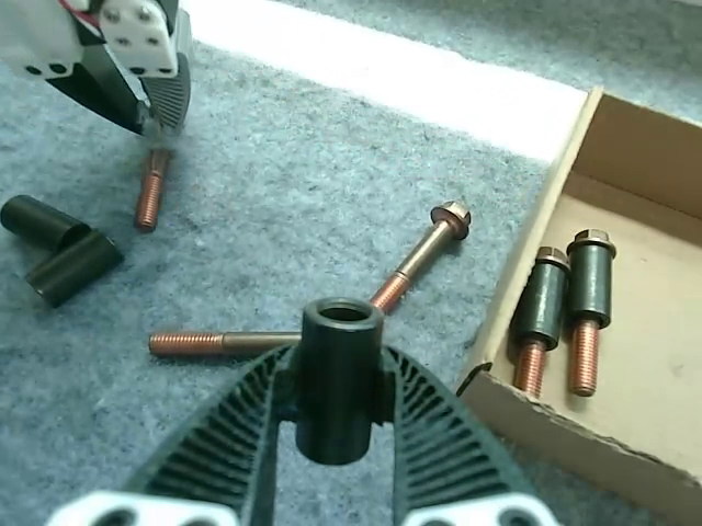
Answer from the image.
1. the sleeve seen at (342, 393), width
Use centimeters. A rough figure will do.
About 2 cm
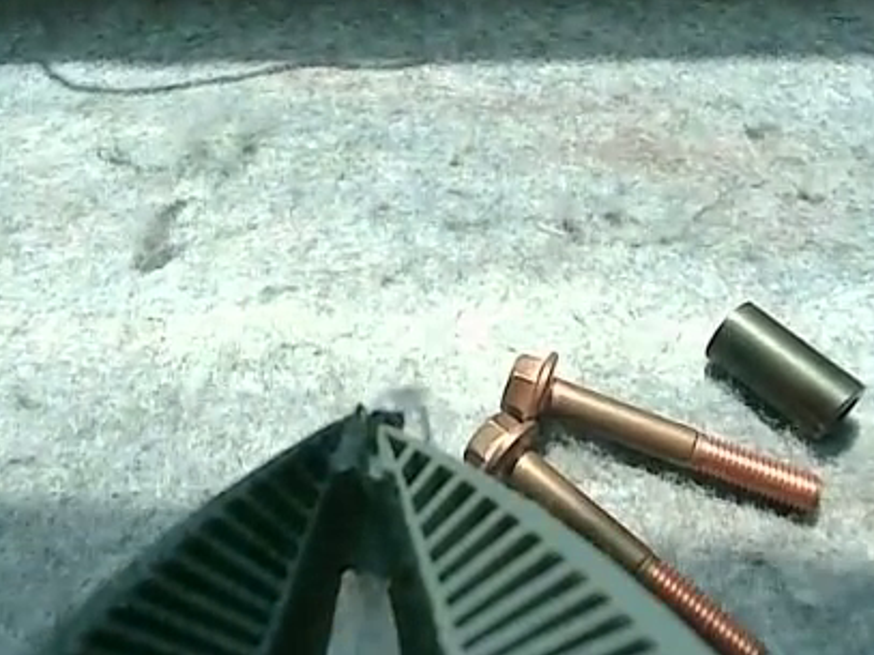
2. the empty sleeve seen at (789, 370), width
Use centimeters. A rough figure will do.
About 2 cm
